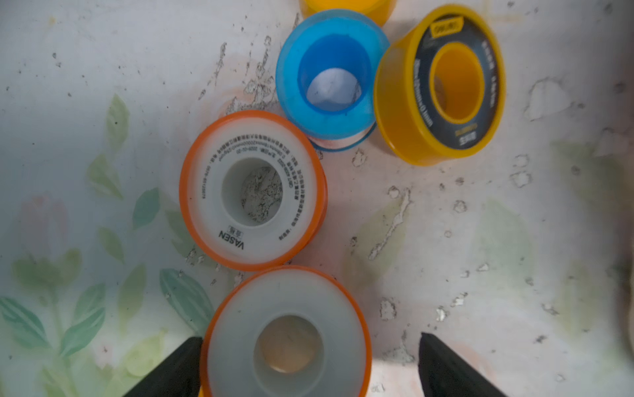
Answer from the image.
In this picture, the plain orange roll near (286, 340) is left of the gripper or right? Left.
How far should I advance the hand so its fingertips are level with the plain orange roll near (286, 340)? 2.0cm.
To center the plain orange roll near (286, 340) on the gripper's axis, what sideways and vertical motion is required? Left: 1.3cm; down: 3.0cm.
